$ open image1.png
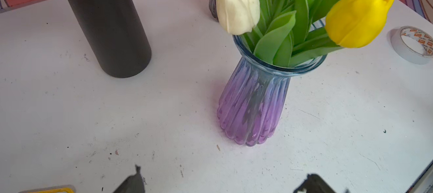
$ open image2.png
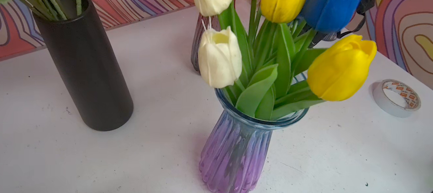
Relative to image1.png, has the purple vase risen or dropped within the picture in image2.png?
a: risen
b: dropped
b

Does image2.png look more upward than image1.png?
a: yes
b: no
a

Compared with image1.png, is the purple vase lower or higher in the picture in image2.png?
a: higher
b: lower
b

